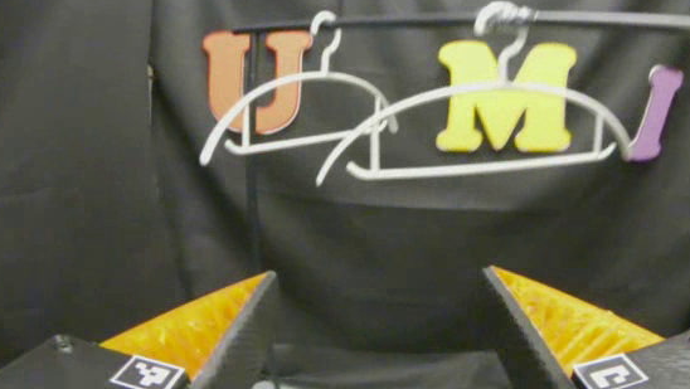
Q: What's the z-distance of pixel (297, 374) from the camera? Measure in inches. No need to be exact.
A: 50 inches or so.
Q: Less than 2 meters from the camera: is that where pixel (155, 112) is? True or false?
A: True
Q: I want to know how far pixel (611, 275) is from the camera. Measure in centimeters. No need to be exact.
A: 91 centimeters or so.
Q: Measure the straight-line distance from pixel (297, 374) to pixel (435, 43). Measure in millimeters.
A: Just about 1248 millimeters.
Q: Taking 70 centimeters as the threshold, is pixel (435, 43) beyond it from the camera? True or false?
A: True
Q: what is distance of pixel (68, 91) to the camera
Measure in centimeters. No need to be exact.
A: It's roughly 75 centimeters from the lens.
